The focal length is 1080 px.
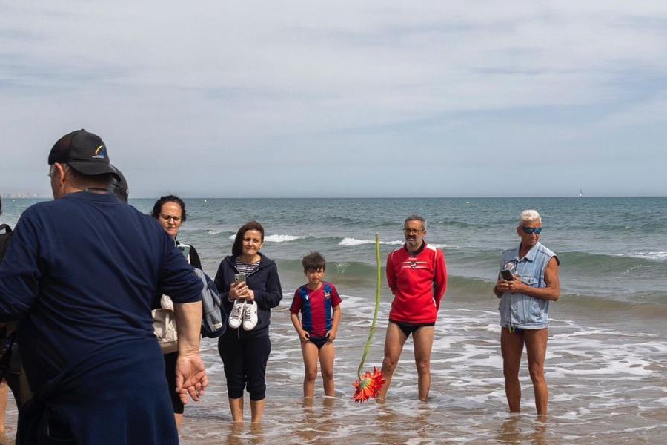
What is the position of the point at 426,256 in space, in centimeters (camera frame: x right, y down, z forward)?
(95, 36, 1114)

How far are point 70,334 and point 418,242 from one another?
7.02 meters

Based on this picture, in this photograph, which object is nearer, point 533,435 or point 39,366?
point 39,366

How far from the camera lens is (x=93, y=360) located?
4.33m

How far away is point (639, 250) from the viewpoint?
115 ft

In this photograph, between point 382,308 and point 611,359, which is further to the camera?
point 382,308

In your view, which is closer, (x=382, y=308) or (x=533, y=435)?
(x=533, y=435)

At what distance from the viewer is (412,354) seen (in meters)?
14.2

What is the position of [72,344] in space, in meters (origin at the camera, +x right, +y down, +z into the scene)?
(-1.07, 0.50, 4.38)

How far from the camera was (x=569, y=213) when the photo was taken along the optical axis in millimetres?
71504

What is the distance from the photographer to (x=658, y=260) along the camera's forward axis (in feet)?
98.4

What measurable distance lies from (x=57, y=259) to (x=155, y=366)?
599mm

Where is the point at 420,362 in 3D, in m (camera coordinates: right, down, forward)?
(0.87, 1.41, 10.87)

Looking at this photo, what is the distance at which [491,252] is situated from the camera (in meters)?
32.9

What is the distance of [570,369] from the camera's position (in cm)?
1292

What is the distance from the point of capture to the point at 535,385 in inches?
395

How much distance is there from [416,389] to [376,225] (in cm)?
5115

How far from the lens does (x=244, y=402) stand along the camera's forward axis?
36.6 ft

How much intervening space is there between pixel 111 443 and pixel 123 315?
0.53 meters

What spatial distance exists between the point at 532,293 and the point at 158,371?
600cm

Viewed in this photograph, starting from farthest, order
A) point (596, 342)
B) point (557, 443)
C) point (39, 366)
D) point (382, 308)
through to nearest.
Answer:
point (382, 308)
point (596, 342)
point (557, 443)
point (39, 366)

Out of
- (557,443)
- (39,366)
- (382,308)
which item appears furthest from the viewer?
(382,308)

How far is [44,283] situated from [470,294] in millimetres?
18182
